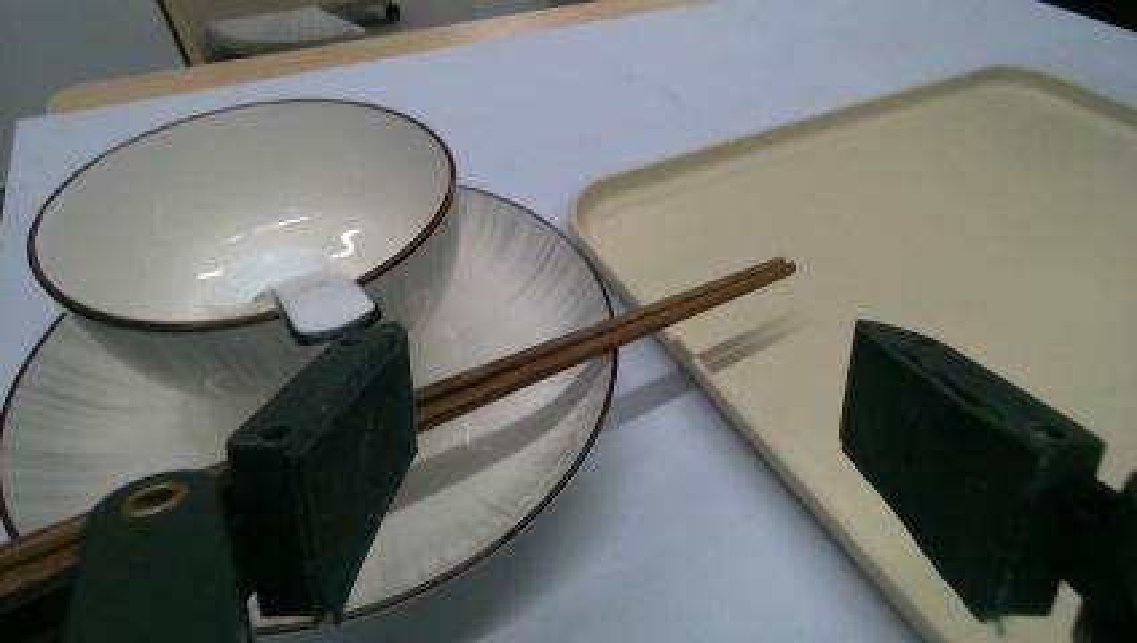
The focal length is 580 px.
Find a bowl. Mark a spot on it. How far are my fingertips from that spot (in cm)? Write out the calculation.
Where the fingertips would meet: pixel (618, 360), depth ≈ 11.4 cm
Bowl: pixel (266, 194), depth ≈ 21.1 cm
Ahead = object depth - fingertip depth = 21.1 - 11.4 = 9.7 cm
Right of the fingertips ≈ -11.9 cm
Down from the fingertips ≈ -5.4 cm
Straight-line distance = sqrt(ahead^2 + right^2 + down^2) = sqrt(9.7^2 + (-11.9)^2 + (-5.4)^2) = 16.3 cm
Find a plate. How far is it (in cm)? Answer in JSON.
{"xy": [100, 430], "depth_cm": 18.2}
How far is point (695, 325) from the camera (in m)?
0.236
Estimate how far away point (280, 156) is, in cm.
20.9
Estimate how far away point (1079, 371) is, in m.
0.227
